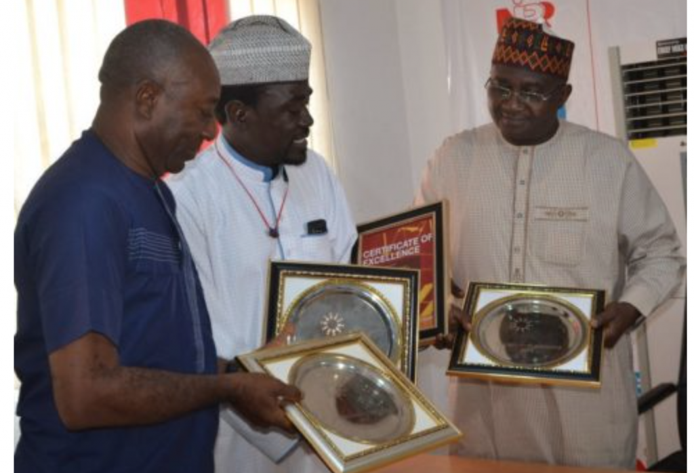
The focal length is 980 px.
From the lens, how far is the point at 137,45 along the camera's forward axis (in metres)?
2.09

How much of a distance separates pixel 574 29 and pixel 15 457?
13.1ft

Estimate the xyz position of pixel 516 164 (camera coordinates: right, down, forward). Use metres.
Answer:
(0.61, -0.26, 3.53)

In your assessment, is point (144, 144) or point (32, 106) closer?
point (144, 144)

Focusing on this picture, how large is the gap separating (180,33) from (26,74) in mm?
1664

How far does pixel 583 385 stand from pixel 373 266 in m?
0.70

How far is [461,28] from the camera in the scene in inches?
220

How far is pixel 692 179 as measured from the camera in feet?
6.01

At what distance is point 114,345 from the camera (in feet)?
6.27

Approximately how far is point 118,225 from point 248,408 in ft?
1.72

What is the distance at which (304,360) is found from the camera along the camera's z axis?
7.97 feet

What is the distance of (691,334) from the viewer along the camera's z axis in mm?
1772

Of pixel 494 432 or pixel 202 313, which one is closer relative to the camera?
pixel 202 313

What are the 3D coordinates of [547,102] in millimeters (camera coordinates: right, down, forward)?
(694, -462, 3377)

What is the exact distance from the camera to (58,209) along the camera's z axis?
6.17ft

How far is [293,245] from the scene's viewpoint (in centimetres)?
286

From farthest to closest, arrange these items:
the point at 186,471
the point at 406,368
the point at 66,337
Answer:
the point at 406,368 > the point at 186,471 > the point at 66,337

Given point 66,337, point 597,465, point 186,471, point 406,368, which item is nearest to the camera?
point 66,337

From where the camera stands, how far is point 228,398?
2.12 metres

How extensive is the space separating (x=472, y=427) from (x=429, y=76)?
3.02m

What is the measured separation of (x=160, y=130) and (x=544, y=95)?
66.2 inches

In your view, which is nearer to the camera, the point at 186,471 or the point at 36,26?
the point at 186,471

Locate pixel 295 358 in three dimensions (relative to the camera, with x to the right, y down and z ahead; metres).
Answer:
(-0.13, 0.30, 2.42)
